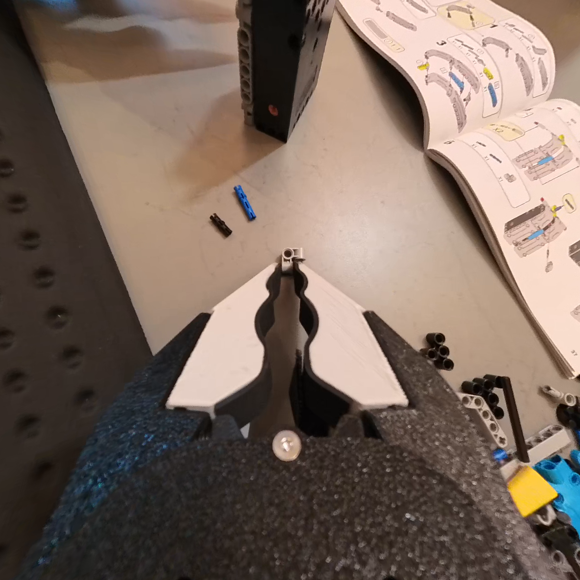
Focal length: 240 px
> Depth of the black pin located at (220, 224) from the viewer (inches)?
The black pin located at (220, 224) sits about 6.0 in away.
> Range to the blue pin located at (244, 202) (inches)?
Maybe 6.2 in.
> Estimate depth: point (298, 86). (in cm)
14.0 cm or so.
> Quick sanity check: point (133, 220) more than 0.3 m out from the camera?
no
